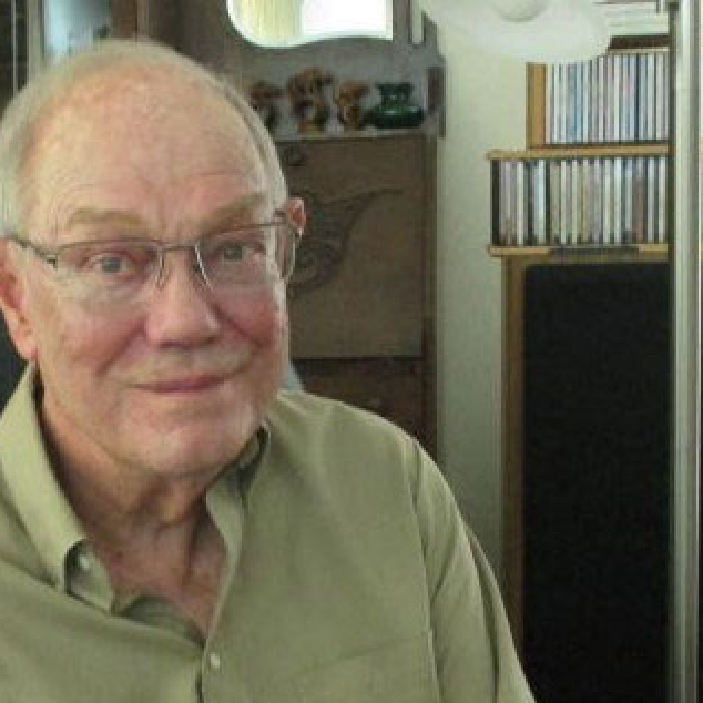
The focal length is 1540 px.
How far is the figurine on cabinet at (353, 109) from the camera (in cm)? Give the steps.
Edges: (351, 80), (351, 131)
Physical span ≈ 9.7 cm
Apparent span = 131 − 80 = 51 px
Distance from the camera = focal length × physical span / apparent span = 1540 × 9.7 / 51 = 292.9 cm
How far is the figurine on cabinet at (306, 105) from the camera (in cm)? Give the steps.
Edges: (309, 69), (309, 134)
Physical span ≈ 12.5 cm
Apparent span = 134 − 69 = 65 px
Distance from the camera = focal length × physical span / apparent span = 1540 × 12.5 / 65 = 296.2 cm
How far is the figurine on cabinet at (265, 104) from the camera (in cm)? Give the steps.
Edges: (274, 84), (270, 133)
Physical span ≈ 9.6 cm
Apparent span = √((274 − 270)² + (133 − 84)²) = 49 px
Distance from the camera = focal length × physical span / apparent span = 1540 × 9.6 / 49 = 301.7 cm
